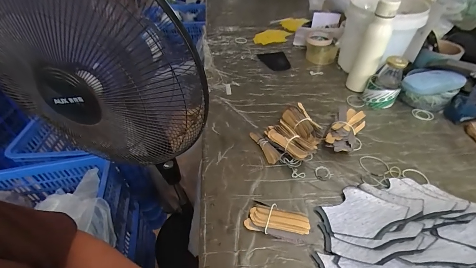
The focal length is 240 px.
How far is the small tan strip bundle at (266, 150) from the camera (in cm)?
55.0
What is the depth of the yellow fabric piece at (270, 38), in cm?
101.0
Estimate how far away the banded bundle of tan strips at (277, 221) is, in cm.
42.4
